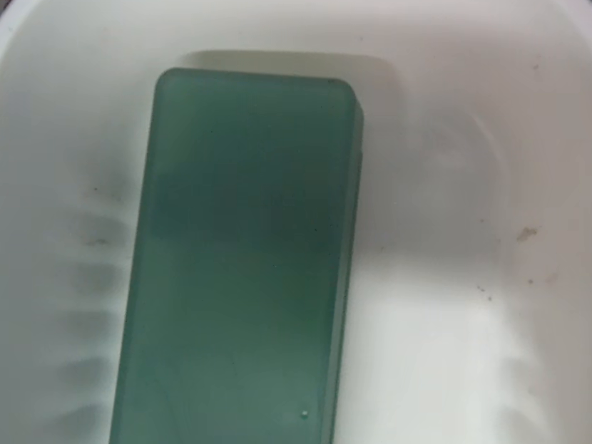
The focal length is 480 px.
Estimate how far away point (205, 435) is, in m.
0.150
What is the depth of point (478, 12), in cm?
12.7
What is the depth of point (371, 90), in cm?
17.1
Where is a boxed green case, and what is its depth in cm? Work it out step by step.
Position in the image: (237, 302)
Edge pixels: (119, 366), (337, 388)
Span in the image = √((337 - 119)² + (388 - 366)²) = 219 px
Real span ≈ 7.0 cm
Distance from the camera = focal length · real span / span in the image = 480 · 7.0 / 219 = 15.3 cm
